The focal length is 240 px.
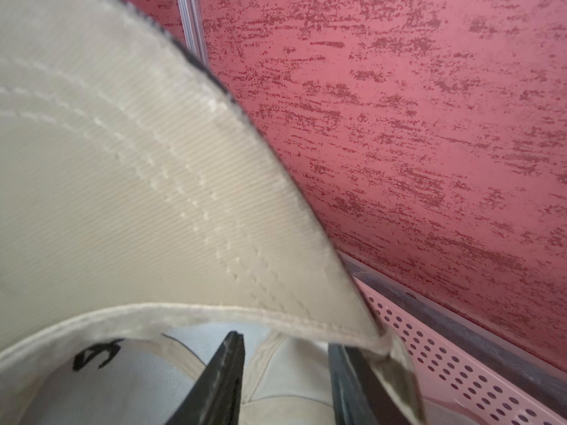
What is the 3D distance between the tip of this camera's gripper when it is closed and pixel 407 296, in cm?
45.1

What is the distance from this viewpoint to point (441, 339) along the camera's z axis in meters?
0.32

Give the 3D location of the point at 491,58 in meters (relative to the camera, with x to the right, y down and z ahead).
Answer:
(0.239, -0.165, 0.270)

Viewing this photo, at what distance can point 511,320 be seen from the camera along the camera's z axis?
39.4cm

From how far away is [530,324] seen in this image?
1.237ft

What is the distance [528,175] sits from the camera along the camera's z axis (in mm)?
297

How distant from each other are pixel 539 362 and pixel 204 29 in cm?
86.9

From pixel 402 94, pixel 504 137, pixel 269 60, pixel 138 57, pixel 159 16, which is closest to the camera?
pixel 138 57

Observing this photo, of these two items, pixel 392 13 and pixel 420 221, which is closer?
pixel 392 13

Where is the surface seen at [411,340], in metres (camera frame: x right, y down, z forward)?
(0.187, 0.173, 0.350)

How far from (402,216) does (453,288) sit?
0.495ft

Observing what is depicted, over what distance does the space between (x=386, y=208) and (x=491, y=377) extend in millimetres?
255

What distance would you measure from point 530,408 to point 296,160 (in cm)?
48.4

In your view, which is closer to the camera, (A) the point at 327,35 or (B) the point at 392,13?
(B) the point at 392,13

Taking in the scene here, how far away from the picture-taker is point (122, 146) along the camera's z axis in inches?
2.15

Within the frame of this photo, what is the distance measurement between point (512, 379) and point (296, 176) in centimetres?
48.4

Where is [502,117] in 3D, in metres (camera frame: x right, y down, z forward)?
(0.266, -0.108, 0.286)

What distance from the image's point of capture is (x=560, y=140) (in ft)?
0.87

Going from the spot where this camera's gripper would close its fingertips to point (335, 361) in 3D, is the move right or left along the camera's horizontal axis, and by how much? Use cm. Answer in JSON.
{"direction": "right", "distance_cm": 1.9}

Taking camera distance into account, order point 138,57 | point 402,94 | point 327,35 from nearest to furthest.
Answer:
point 138,57, point 402,94, point 327,35

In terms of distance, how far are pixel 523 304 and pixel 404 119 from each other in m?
0.32

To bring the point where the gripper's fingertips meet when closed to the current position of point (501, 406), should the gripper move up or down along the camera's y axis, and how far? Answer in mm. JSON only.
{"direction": "down", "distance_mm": 167}

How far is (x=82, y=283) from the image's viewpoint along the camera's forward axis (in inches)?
2.58

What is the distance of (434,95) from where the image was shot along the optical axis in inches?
12.62

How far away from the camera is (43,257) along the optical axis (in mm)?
61

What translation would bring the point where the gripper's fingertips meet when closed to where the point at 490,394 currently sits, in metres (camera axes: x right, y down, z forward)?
(0.252, 0.158, 0.198)
